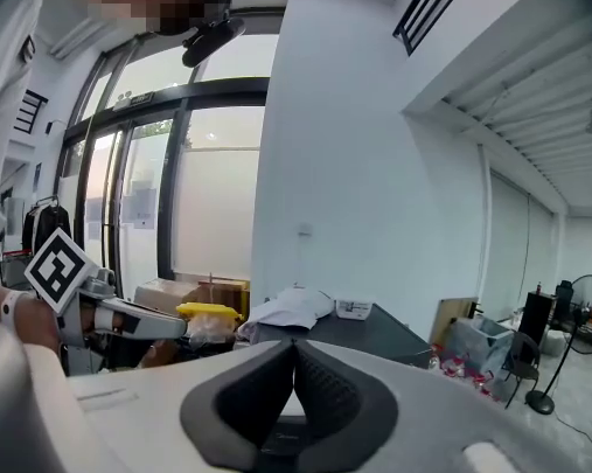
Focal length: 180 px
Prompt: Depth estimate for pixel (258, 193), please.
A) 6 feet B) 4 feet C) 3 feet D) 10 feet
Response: B)

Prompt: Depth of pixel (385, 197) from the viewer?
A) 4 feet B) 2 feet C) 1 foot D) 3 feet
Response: A)

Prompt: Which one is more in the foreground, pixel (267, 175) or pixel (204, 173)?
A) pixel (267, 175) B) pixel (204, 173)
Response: A)

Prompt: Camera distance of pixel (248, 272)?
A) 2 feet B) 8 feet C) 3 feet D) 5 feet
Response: D)

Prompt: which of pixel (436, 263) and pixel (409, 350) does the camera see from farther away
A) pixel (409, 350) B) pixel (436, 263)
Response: B)

